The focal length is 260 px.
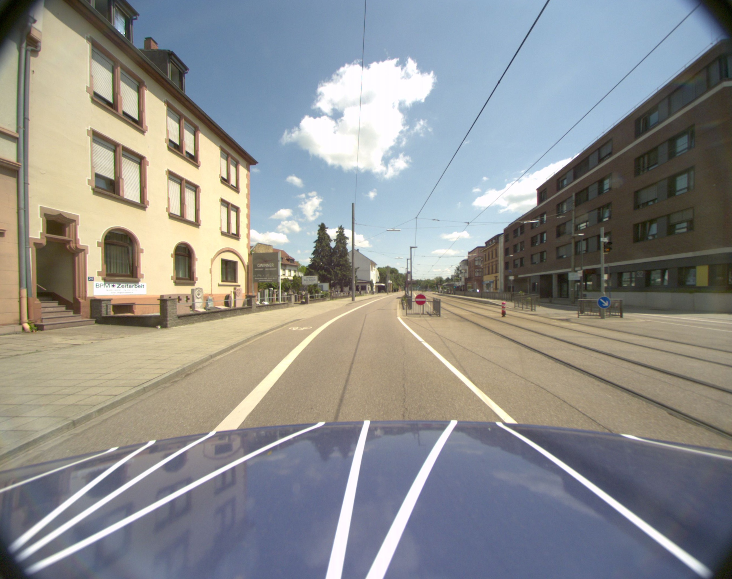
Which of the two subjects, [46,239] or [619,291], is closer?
[46,239]

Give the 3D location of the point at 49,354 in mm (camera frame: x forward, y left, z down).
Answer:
(6111, 7565, 1476)

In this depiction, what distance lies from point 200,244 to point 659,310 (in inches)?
1198

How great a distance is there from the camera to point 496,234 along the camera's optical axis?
200 feet

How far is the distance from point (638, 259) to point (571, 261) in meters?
9.73

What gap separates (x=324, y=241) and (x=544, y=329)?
171 feet

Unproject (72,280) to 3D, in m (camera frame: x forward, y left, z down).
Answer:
(9.04, 10.36, -0.43)

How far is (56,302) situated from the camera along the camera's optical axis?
9.17m

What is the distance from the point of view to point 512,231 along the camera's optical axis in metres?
50.7

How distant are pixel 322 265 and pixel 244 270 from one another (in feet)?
128

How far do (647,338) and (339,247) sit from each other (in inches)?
2015

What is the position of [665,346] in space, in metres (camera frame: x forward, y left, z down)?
(7.30, -8.46, 1.53)

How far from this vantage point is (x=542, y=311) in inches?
690

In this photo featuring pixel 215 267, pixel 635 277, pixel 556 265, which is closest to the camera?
pixel 215 267

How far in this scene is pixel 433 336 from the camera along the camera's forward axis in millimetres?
8888

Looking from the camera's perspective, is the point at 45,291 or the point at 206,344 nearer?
the point at 206,344

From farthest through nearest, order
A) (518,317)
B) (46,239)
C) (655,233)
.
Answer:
1. (655,233)
2. (518,317)
3. (46,239)

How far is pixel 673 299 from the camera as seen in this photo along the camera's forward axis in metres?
18.4

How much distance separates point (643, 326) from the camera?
422 inches

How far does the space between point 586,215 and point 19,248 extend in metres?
42.5

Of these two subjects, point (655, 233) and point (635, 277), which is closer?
point (655, 233)

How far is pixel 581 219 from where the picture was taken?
1202 inches

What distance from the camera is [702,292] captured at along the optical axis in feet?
54.8
